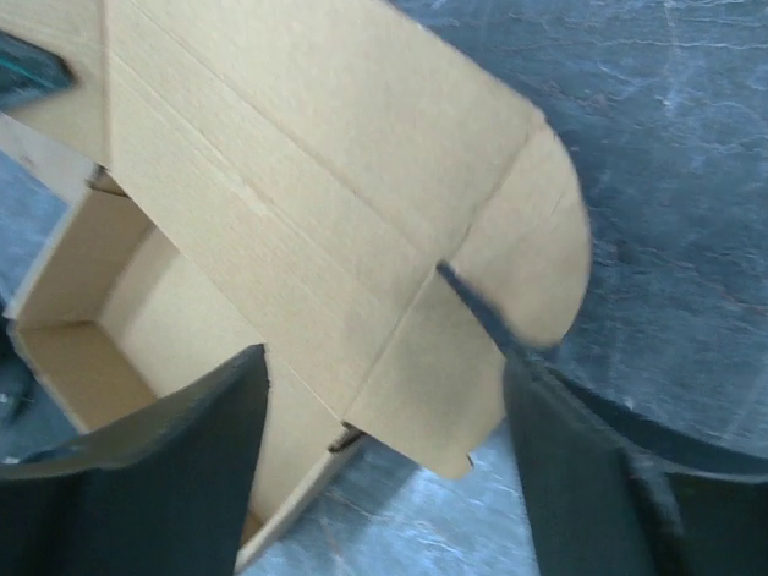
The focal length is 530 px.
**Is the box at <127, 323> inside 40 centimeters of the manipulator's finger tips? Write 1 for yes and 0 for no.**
1

